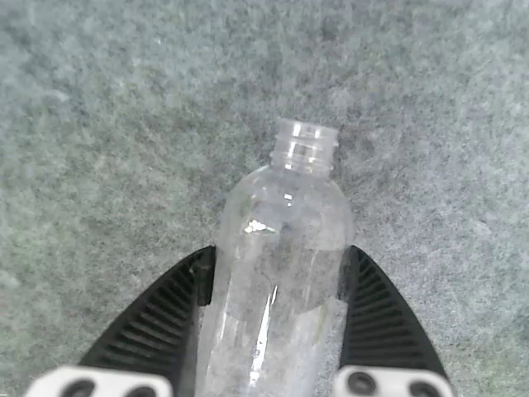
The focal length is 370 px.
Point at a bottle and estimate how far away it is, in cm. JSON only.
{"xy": [273, 313], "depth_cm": 13.8}
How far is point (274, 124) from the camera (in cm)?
13.4
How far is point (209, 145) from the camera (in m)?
0.133
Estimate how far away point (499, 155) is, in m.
0.150
